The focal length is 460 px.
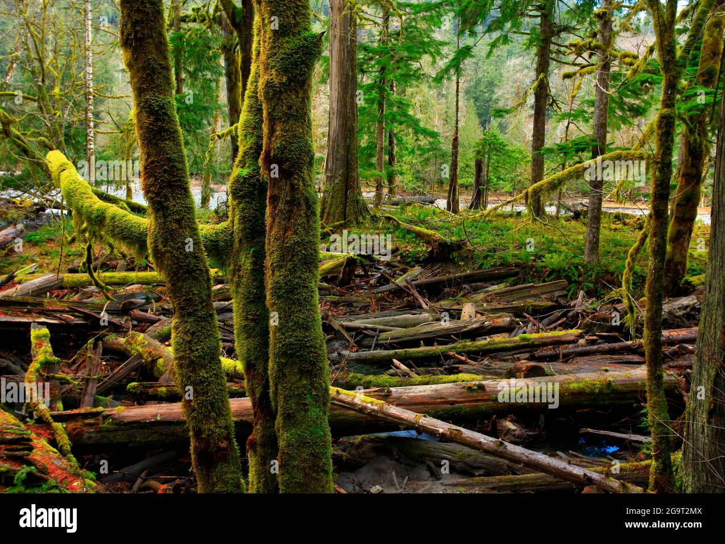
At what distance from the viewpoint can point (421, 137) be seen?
3119cm

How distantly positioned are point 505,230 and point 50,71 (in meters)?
18.6

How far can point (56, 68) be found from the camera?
62.6 feet

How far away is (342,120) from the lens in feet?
42.9

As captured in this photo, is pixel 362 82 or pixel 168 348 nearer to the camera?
pixel 168 348

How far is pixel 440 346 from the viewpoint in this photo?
25.3 feet

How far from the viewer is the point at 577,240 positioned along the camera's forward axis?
13.3 meters

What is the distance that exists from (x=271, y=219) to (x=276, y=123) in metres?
0.70

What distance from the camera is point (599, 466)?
4921 millimetres

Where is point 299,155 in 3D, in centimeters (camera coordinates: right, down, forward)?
(-46, -85, 336)

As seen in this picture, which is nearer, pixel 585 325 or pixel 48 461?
pixel 48 461

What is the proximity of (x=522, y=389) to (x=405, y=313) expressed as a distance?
3625mm

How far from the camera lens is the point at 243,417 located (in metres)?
5.19

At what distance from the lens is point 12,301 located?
313 inches

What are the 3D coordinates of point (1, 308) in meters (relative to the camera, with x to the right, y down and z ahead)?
(-6.12, 0.61, 7.78)

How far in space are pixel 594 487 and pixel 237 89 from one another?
28.9 feet

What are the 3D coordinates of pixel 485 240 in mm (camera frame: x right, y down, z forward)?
(3436, -879, 12820)

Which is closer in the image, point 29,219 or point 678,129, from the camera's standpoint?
point 678,129

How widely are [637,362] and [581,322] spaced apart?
1.67 meters

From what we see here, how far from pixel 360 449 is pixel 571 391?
281 cm

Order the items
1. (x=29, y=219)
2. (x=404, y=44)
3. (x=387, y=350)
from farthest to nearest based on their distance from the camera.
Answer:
(x=29, y=219)
(x=404, y=44)
(x=387, y=350)

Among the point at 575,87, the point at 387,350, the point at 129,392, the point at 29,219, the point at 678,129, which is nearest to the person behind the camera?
the point at 129,392

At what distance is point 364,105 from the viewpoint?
60.1ft
